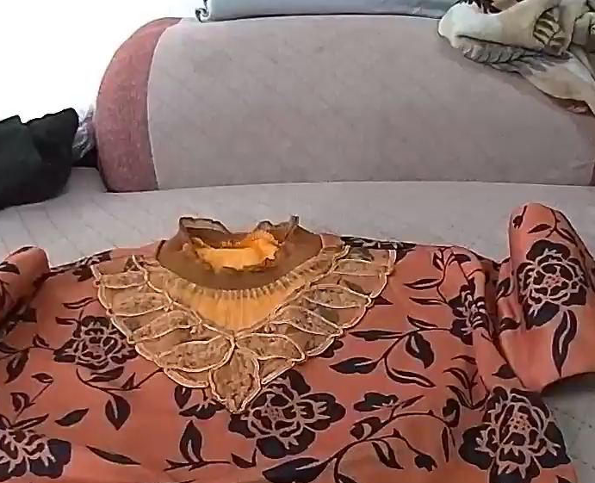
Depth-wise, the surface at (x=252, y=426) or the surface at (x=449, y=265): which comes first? surface at (x=252, y=426)
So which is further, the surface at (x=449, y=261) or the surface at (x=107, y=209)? surface at (x=107, y=209)
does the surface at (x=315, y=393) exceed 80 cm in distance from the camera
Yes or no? no
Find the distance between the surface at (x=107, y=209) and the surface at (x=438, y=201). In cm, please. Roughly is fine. 41
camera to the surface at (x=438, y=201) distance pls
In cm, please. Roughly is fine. 62
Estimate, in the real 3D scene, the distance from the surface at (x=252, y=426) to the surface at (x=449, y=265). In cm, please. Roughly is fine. 24
